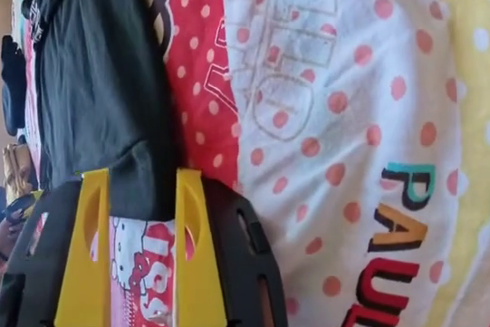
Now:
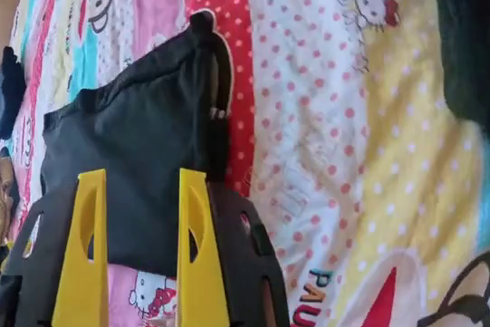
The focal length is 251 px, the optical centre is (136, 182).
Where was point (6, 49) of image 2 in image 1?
[5, 38]
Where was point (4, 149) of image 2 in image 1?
[22, 137]
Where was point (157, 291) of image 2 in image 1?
[138, 259]
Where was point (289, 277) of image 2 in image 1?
[339, 207]
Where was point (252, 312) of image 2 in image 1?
on the gripper
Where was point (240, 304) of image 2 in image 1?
on the gripper
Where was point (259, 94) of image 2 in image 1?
out of view
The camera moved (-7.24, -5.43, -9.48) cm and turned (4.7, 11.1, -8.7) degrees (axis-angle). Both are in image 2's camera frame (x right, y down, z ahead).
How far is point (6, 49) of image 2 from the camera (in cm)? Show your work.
Same point in image 1: (5, 38)
Lens distortion: too large to triangulate
Depth ≈ 92.1 cm
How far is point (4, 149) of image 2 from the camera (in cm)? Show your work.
Same point in image 1: (22, 137)
Lens distortion: too large to triangulate
Depth ≈ 98.7 cm
